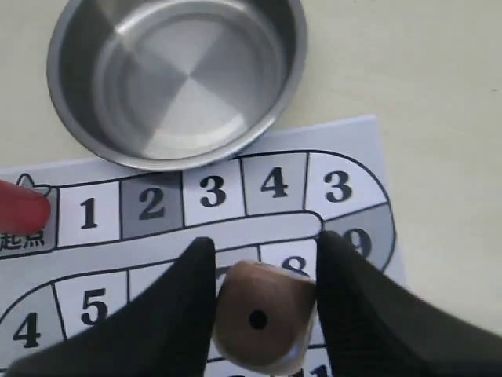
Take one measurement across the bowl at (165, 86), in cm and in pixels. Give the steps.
Physical span ≈ 17.0 cm
Edge pixels: (48, 85), (297, 85)
Span in the image = 297 - 48 = 249 px
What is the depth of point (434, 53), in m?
0.298
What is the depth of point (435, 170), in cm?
27.3
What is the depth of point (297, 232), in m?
0.270
